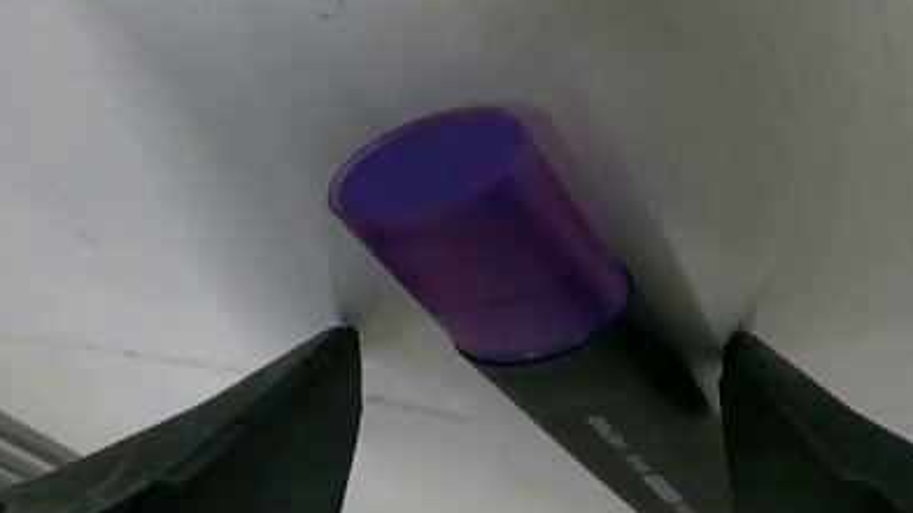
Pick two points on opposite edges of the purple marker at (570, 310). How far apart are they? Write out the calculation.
Actual span: about 2.4 cm
Endpoints: (493, 380), (619, 266)
Span in the image = sqrt((619 - 493)^2 + (380 - 266)^2) = 170 px
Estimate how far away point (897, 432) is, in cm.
16.3
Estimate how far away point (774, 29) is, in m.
0.097
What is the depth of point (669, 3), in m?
0.095
